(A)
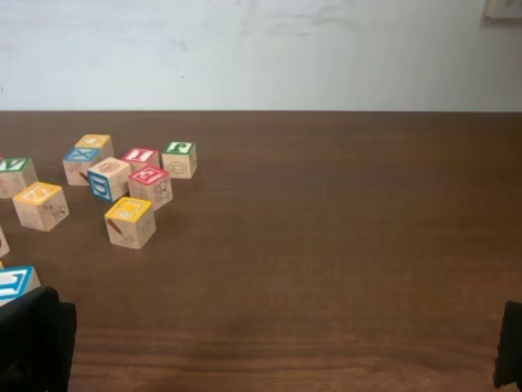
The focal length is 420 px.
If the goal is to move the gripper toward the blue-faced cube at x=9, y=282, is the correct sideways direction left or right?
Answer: left
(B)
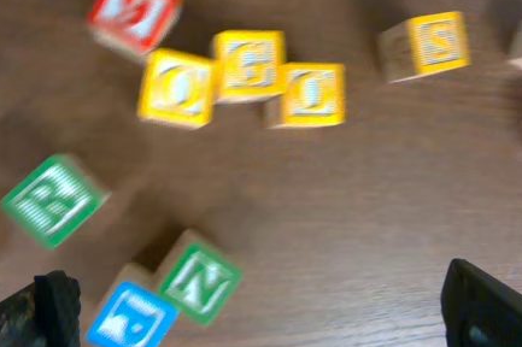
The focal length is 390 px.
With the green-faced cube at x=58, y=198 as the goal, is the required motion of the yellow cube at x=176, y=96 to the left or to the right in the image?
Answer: left
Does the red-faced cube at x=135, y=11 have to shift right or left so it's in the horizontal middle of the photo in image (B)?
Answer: right
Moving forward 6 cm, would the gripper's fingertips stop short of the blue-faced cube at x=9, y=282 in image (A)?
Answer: Yes.
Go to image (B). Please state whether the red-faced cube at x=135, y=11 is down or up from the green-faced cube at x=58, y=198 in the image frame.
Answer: up
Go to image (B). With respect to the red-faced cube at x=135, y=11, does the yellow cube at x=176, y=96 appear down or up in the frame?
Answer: down
